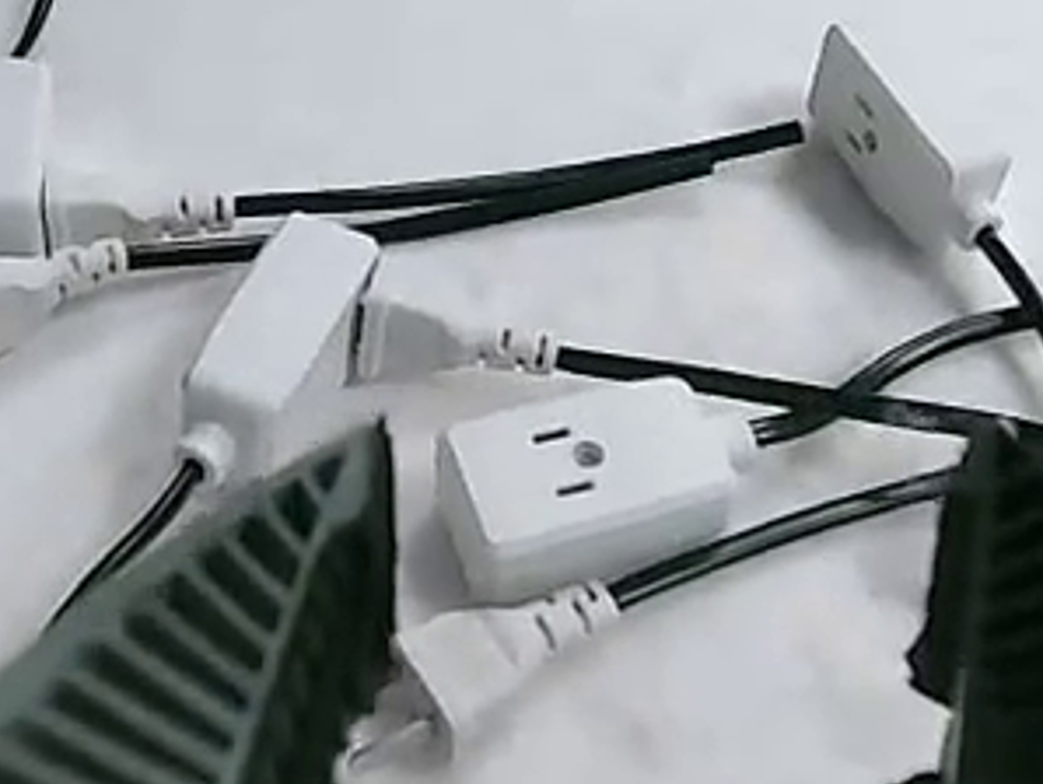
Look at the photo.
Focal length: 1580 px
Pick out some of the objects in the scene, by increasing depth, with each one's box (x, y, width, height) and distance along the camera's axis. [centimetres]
white power plug: [360, 581, 260, 182]; 26.0 cm
white power socket: [438, 378, 314, 224]; 27.6 cm
white power plug: [350, 276, 210, 109]; 30.7 cm
white power plug: [808, 24, 204, 228]; 33.0 cm

